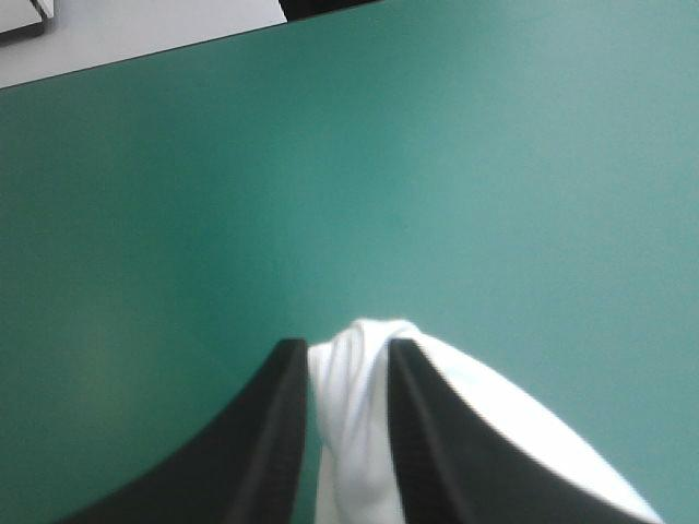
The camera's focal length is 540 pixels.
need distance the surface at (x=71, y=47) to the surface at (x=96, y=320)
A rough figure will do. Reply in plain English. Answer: Measured point to point, the surface at (x=71, y=47) and the surface at (x=96, y=320) are 71 in apart.
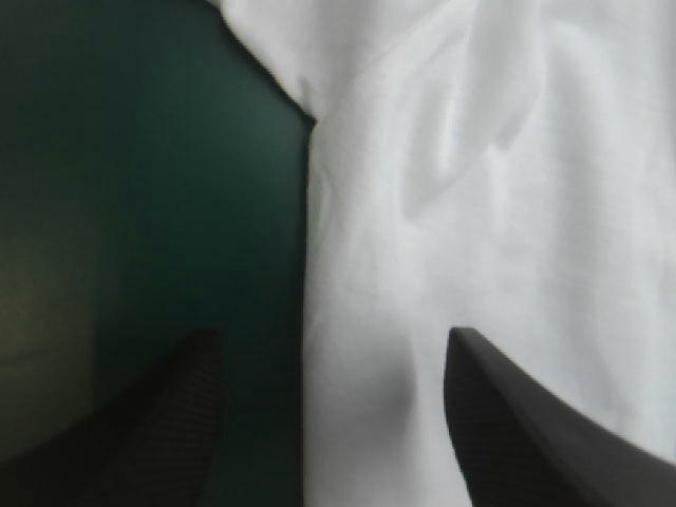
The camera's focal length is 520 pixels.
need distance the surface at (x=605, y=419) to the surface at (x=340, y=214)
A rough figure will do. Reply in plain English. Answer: Measured point to point, the surface at (x=605, y=419) and the surface at (x=340, y=214) are 4 in apart.
